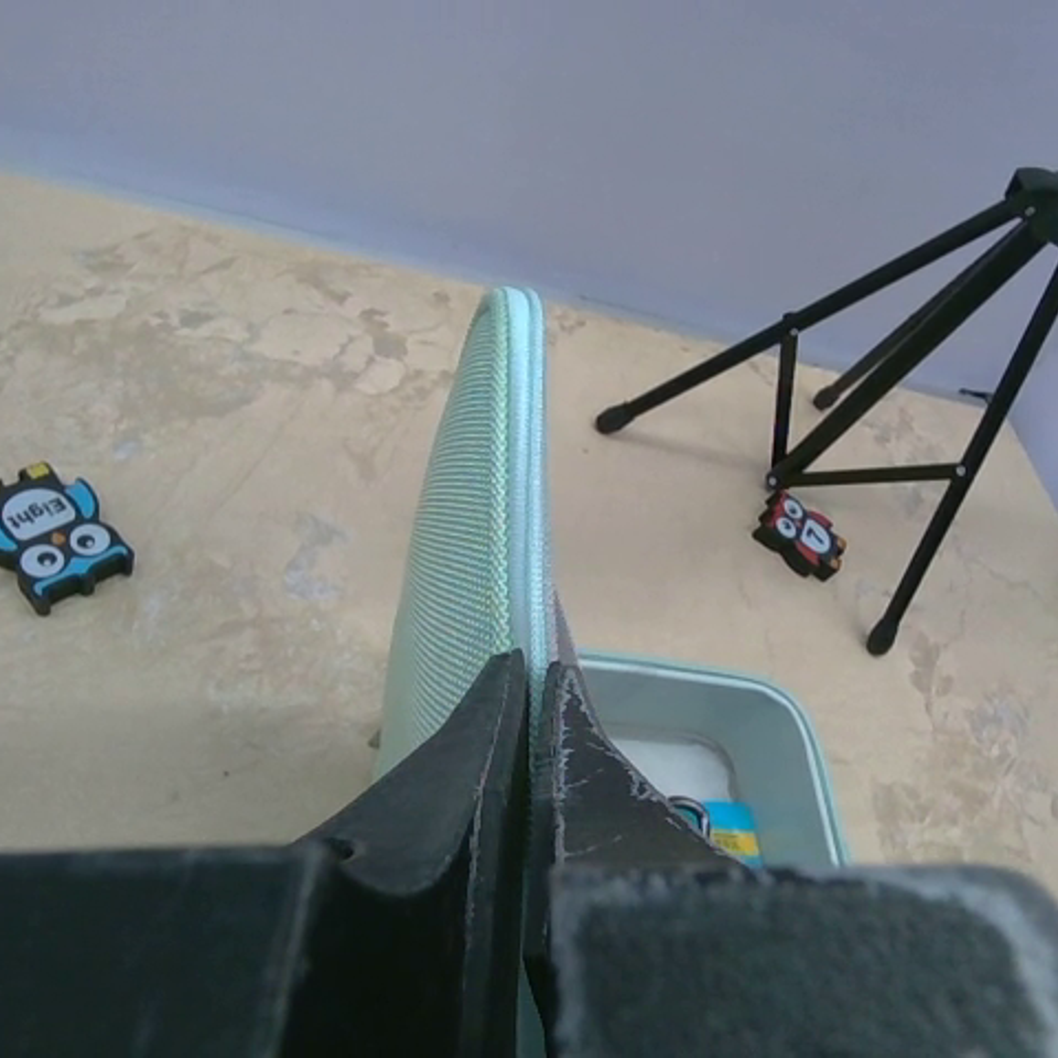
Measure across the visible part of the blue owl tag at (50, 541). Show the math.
Actual size ~ 6.5 cm
Opposite edges: (12, 481), (83, 593)
Size in the image = sqrt((83 - 12)**2 + (593 - 481)**2) = 133 px
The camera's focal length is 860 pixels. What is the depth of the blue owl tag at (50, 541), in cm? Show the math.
Distance = focal length * actual size / size in the image = 860 * 6.5 / 133 = 42.0 cm
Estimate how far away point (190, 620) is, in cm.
43.7
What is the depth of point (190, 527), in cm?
46.4
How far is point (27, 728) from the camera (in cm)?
38.0
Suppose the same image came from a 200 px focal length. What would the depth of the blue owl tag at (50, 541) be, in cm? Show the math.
Distance = focal length * actual size / size in the image = 200 * 6.5 / 133 = 9.8 cm
